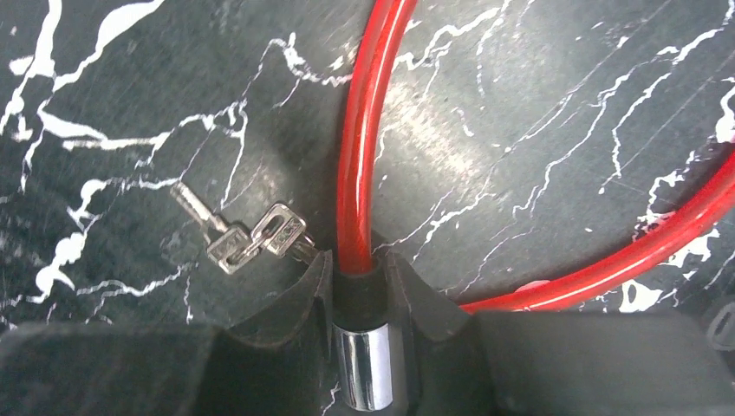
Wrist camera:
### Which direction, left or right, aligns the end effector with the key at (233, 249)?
left

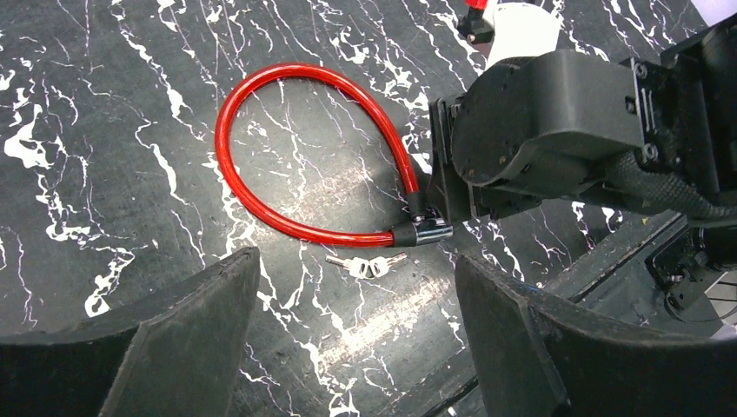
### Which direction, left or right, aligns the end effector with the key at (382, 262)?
right

